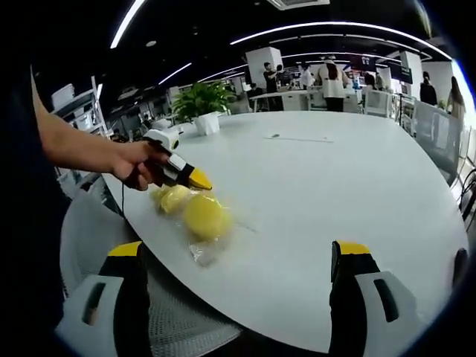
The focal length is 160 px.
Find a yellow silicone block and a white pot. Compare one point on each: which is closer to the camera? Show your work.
Yellow silicone block: at (207, 219), depth ≈ 25.3 cm
White pot: at (207, 123), depth ≈ 85.7 cm
Compare the depths: 25.3 < 85.7
Closer to the camera: yellow silicone block
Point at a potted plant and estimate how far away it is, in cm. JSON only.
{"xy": [198, 105], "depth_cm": 73.7}
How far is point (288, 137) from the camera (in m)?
0.600
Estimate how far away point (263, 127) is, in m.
0.788
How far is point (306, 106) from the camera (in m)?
2.880
